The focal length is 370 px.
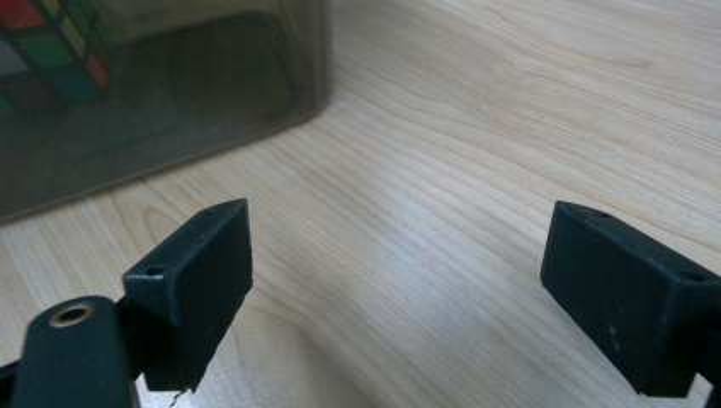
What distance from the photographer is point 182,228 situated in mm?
79

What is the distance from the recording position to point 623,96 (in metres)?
0.18

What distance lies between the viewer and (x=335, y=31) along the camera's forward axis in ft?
0.74

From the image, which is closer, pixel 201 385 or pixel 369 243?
pixel 201 385

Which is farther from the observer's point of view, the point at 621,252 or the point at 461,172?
the point at 461,172

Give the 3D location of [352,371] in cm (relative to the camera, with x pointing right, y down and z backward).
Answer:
(-0.2, 5.0, -11.1)

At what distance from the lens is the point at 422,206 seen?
0.14m

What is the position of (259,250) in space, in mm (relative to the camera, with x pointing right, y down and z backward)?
(-37, 17, -137)

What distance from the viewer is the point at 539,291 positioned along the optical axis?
0.402 ft

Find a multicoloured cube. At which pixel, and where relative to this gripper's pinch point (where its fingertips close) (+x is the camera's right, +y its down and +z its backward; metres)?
(53,41), offset (-0.098, -0.054, 0.006)

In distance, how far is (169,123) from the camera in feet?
0.47

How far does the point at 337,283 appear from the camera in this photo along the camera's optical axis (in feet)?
0.42

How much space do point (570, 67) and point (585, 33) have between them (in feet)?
0.12

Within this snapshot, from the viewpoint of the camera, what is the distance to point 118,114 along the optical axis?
5.23 inches

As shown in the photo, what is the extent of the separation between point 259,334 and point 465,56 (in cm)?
17.4

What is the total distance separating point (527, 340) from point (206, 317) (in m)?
0.09

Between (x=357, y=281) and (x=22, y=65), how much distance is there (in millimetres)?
121
